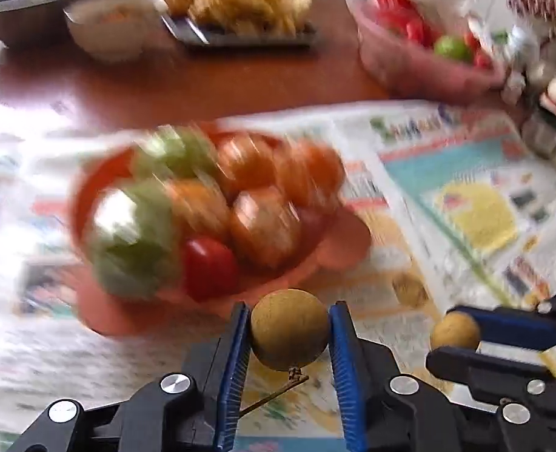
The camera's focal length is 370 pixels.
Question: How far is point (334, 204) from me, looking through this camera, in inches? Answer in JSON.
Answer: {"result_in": 7.7}

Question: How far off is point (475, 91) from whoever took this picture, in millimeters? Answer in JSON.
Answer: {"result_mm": 380}

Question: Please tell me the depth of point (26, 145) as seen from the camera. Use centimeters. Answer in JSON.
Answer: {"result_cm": 23.0}

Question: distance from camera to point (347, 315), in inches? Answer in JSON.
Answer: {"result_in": 4.4}

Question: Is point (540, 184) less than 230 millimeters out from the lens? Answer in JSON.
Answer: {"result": false}

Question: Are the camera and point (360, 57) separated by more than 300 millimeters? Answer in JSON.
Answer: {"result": true}

